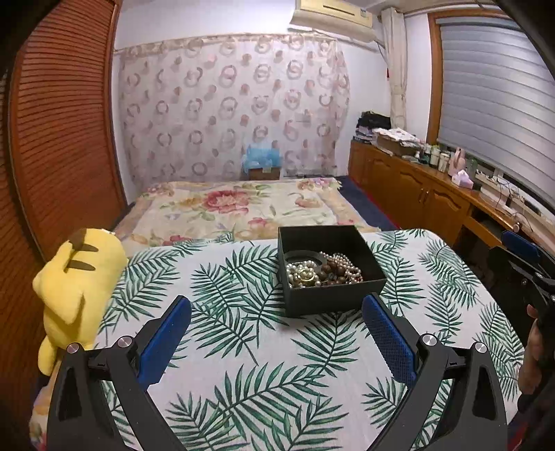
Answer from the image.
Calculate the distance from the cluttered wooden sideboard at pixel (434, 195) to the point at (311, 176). That's roughly 129.6 centimeters.
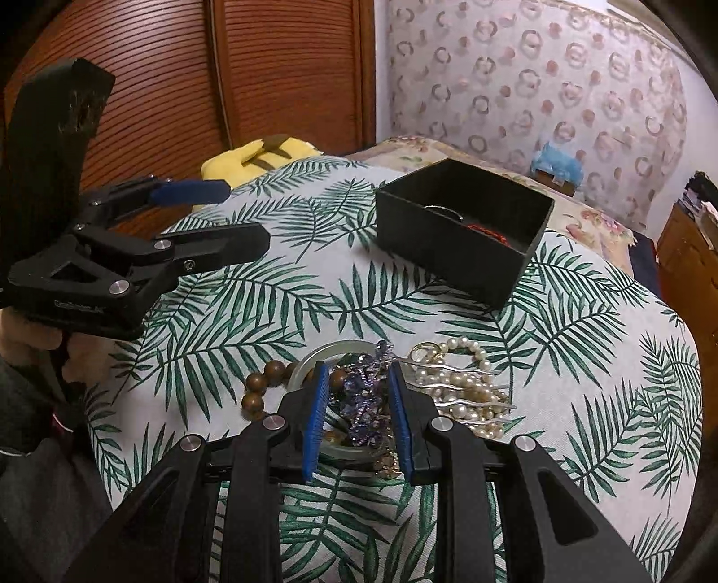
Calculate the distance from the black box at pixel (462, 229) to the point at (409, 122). That's roughly 224.4 centimeters.
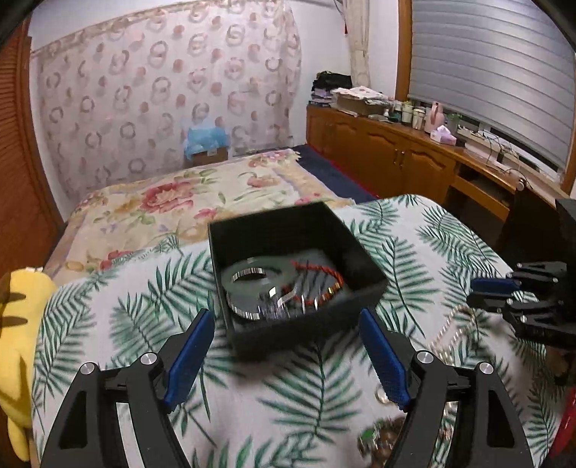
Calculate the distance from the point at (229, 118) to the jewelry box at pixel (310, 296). That's roughly 197.5 centimeters.
